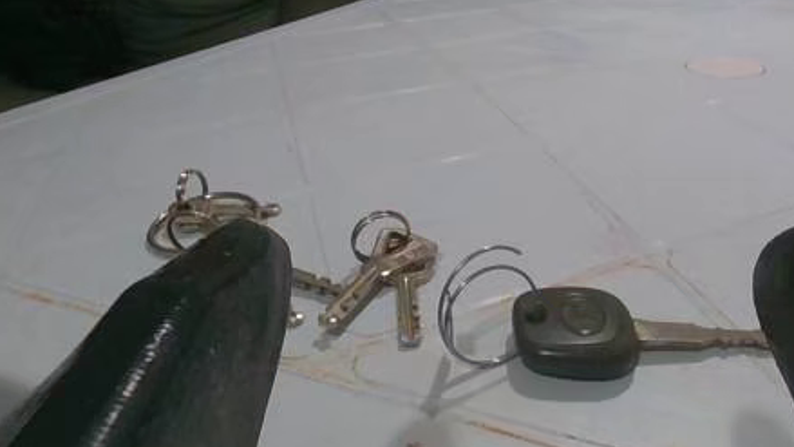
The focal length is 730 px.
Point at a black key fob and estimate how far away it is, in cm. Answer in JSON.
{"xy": [572, 332], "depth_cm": 19.1}
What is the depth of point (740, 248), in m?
0.25
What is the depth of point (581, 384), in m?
0.19
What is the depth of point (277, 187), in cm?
30.5
